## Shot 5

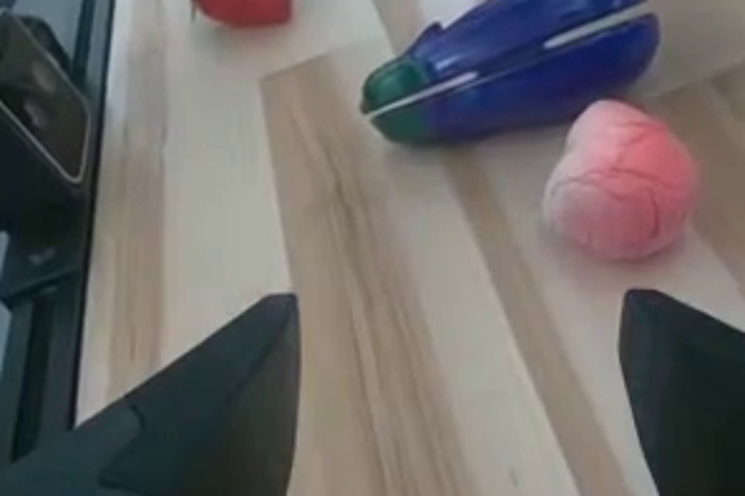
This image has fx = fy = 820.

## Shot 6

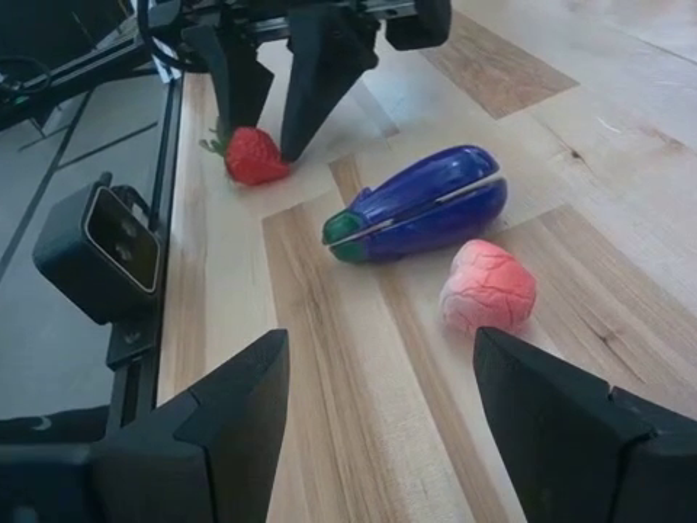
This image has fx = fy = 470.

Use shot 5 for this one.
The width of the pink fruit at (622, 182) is 0.027 m.
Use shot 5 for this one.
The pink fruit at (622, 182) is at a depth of 0.156 m.
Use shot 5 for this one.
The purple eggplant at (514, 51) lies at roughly 0.191 m from the camera.
